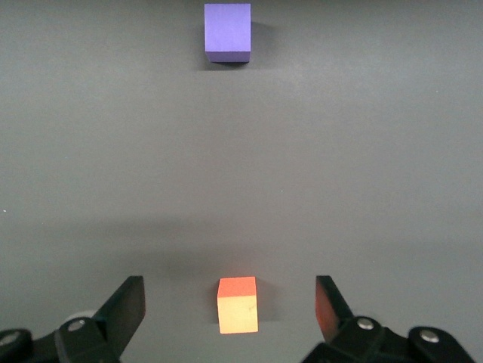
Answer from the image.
Question: Compare the depth of the orange block at 238,306 and the purple block at 227,32. Which is farther? Answer in JSON.
Answer: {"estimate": "orange block"}

Question: Would a ruler show the orange block at 238,306 as wider than 8.9 centimetres? Answer in JSON.
Answer: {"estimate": false}

Question: How long is the orange block at 238,306, measured along its longest visible side, in cm? Answer in JSON.
Answer: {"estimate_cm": 8.6}

